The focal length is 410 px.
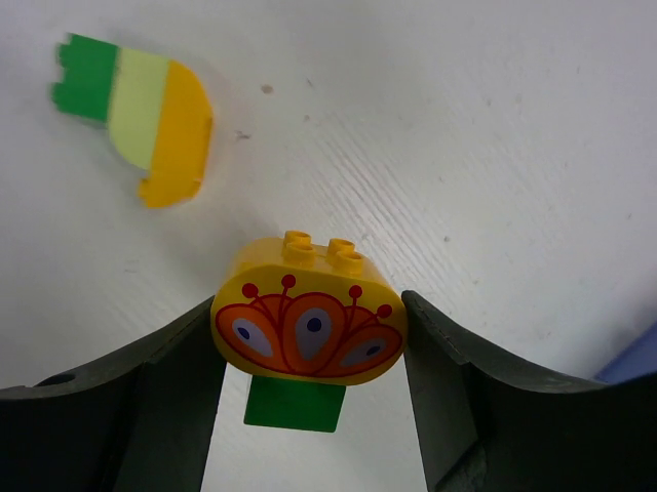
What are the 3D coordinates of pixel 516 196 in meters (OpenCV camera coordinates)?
(0.112, -0.032, 0.242)

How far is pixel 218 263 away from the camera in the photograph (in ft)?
0.69

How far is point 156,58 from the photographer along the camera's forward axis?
0.17m

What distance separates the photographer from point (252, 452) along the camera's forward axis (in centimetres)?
22.6

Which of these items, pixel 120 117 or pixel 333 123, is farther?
pixel 333 123

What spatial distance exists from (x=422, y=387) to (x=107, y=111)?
0.521 feet

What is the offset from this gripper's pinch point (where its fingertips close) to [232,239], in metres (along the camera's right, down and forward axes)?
(-0.046, -0.024, 0.061)

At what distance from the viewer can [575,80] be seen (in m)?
0.24

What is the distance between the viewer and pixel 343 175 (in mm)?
219

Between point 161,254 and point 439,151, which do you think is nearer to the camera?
point 161,254

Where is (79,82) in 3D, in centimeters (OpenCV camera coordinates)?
(-10.1, -6.7, 16.1)

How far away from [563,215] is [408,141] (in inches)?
4.41

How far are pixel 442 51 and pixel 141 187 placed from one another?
17.3 centimetres

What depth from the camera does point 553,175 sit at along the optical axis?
0.808ft

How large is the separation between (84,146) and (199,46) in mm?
73

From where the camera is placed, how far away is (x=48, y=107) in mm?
187

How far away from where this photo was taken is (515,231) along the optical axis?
245 millimetres

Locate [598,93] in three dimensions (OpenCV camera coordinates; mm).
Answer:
(165, -96, 247)

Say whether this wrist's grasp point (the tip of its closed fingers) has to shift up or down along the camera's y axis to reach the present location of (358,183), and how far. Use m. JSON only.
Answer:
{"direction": "up", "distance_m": 0.055}

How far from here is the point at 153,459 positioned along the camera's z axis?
8.3cm

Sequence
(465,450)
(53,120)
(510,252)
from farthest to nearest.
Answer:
(510,252), (53,120), (465,450)

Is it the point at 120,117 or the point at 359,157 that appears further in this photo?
the point at 359,157

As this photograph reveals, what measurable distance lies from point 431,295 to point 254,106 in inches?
5.66

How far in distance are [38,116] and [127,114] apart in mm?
57

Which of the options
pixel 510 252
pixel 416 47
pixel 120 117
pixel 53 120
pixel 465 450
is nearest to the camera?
pixel 465 450

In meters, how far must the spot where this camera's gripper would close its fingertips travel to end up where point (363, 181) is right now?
0.10

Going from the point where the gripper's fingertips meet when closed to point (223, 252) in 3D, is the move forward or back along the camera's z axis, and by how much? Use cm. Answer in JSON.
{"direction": "forward", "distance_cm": 6.1}
